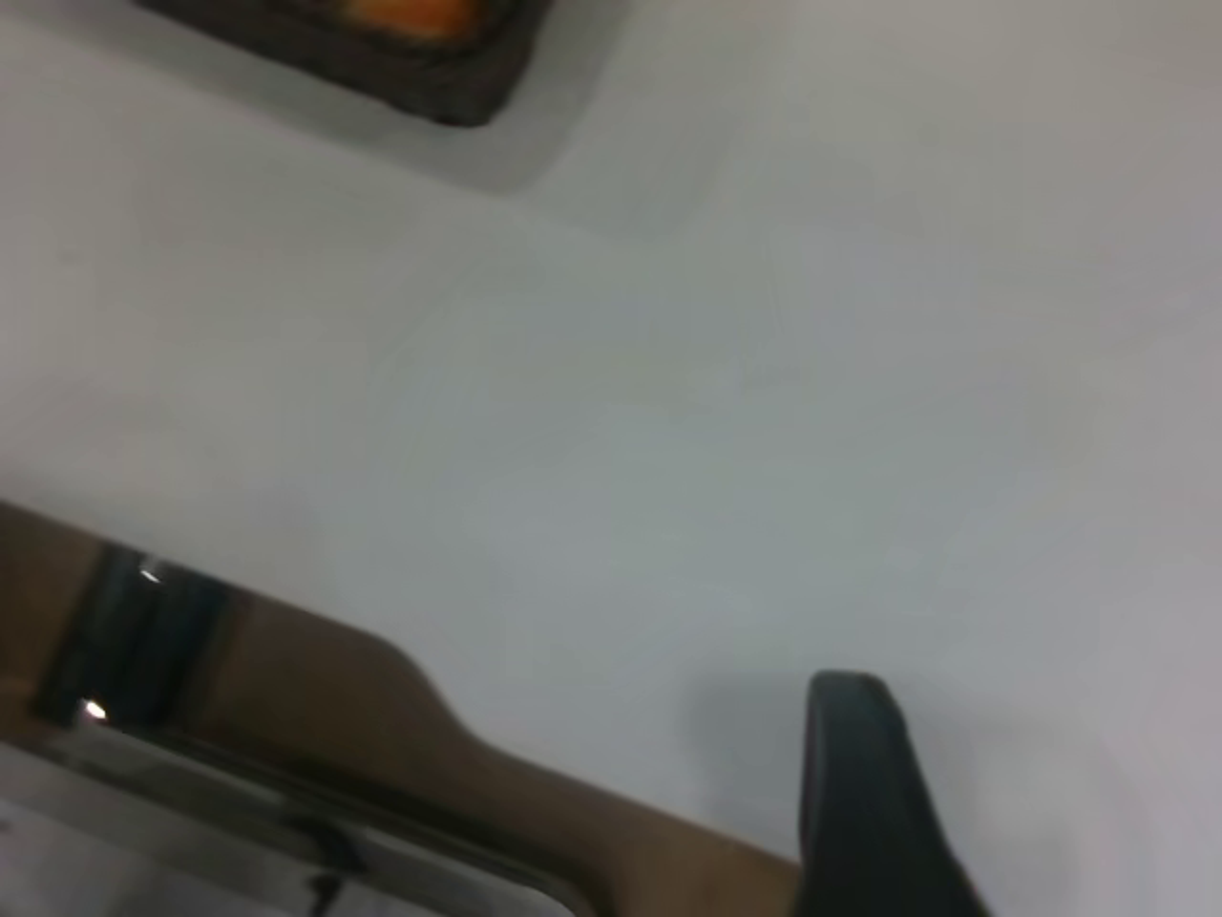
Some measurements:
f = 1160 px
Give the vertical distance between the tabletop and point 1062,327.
about 0.0 cm
